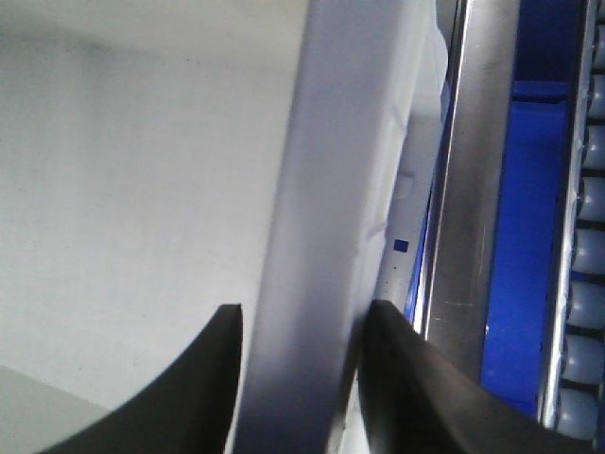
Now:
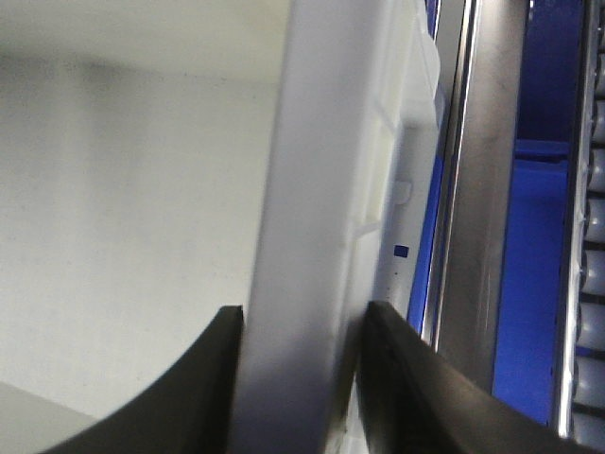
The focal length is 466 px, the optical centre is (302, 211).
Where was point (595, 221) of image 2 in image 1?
[593, 148]
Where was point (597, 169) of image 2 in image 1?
[597, 96]
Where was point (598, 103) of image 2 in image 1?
[599, 28]
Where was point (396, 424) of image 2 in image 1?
on the gripper
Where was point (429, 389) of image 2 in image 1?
on the gripper
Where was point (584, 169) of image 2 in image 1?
[584, 96]
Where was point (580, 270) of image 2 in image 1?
[578, 197]
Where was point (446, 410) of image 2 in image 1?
on the gripper
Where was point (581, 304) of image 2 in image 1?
[578, 230]
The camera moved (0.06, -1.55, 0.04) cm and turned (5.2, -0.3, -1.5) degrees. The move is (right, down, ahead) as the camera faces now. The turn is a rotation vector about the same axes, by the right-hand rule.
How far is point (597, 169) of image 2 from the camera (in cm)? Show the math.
In image 1: (597, 96)
Lens distortion: small
Corrected for the turn = (597, 96) rotated by (-5.2, 0.3, 1.5) degrees = (598, 147)
Shift in y = 147 - 169 = -22 px
Pixels from centre = 147 - 211 = -64 px
Depth = (focal length * move down - pixels from centre * move ahead) / shift = (466 * (-1.55) - (-64) * 0.04) / (-22) = (-722.3 - (-2.56)) / (-22) = -719.74 / (-22) = 32.7 cm
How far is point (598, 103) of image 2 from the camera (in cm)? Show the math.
In image 1: (599, 28)
Lens distortion: small
Corrected for the turn = (599, 28) rotated by (-5.2, 0.3, 1.5) degrees = (598, 82)
Shift in y = 82 - 103 = -21 px
Pixels from centre = 82 - 211 = -129 px
Depth = (focal length * move down - pixels from centre * move ahead) / shift = (466 * (-1.55) - (-129) * 0.04) / (-21) = (-722.3 - (-5.16)) / (-21) = -717.14 / (-21) = 34.1 cm
